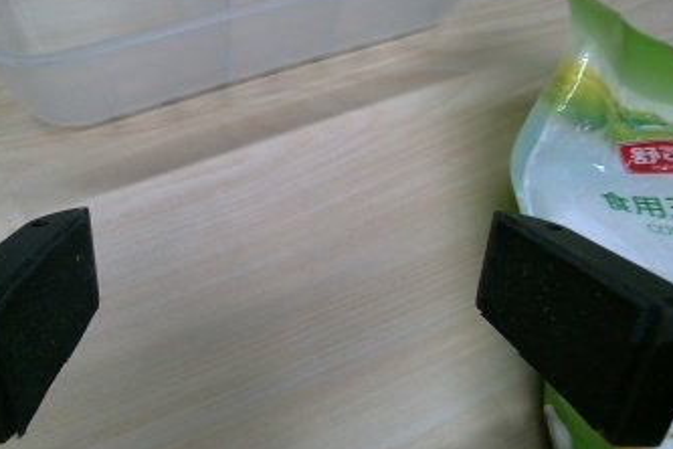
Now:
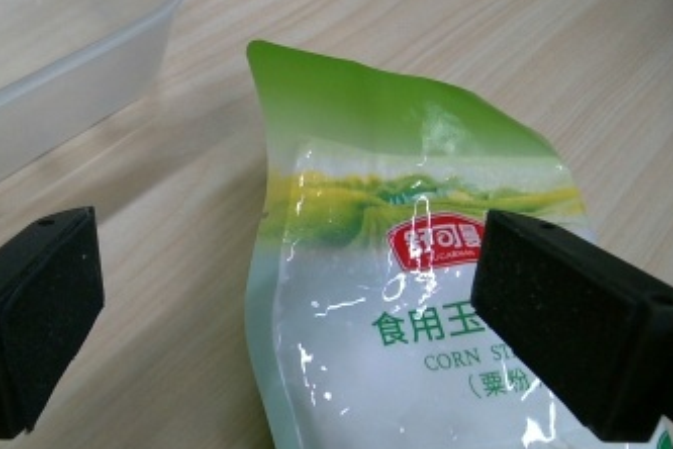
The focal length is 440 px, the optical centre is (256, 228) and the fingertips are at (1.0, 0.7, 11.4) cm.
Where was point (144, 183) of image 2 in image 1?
[422, 81]
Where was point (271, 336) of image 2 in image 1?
[523, 179]
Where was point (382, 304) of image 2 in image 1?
[610, 186]
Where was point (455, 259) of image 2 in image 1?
out of view
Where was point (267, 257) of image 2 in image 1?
[538, 118]
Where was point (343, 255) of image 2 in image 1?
[588, 139]
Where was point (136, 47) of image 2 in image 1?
out of view
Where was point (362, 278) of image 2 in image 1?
[597, 162]
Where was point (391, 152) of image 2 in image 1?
[630, 88]
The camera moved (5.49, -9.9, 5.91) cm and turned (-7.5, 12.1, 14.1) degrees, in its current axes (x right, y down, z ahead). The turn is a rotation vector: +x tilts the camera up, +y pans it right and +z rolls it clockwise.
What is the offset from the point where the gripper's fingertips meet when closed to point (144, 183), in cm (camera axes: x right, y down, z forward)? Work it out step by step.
Same point in image 1: (422, 81)
Lens distortion: small
Without the rotation = (422, 81) rotated by (7.5, -12.1, -14.1) degrees = (282, -3)
Disparity in y = -3 - 183 = -186 px
Pixels from centre = -3 - 228 = -231 px
Depth = (focal length * move down - pixels from centre * move ahead) / disparity = (440 * (-9.9) - (-231) * 5.91) / (-186) = (-4356 - (-1365.21)) / (-186) = -2990.79 / (-186) = 16.1 cm
Right of the camera = (x - centre x) * depth / focal length = (144 - 256) * 16.1 / 440 = -4.1 cm
Down from the camera = (y - centre y) * depth / focal length = (183 - 228) * 16.1 / 440 = -1.6 cm
From the fingertips = (right, down, depth) - fingertips = (-4.1, -1.6, 16.1) - (1.0, 0.7, 11.4) = (-5.1, -2.3, 4.7) cm
Would the fingertips close on that exact spot? no
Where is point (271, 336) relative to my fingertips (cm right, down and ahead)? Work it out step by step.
Same point in image 1: (523, 179)
Lens distortion: small
Without the rotation = (523, 179) rotated by (7.5, -12.1, -14.1) degrees = (391, 78)
Disparity in y = 78 - 336 = -258 px
Pixels from centre = 78 - 228 = -150 px
Depth = (focal length * move down - pixels from centre * move ahead) / disparity = (440 * (-9.9) - (-150) * 5.91) / (-258) = (-4356 - (-886.5)) / (-258) = -3469.5 / (-258) = 13.4 cm
Right of the camera = (x - centre x) * depth / focal length = (271 - 256) * 13.4 / 440 = 0.5 cm
Down from the camera = (y - centre y) * depth / focal length = (336 - 228) * 13.4 / 440 = 3.3 cm
From the fingertips = (right, down, depth) - fingertips = (0.5, 3.3, 13.4) - (1.0, 0.7, 11.4) = (-0.5, 2.6, 2.0) cm
Would the fingertips close on that exact spot? no
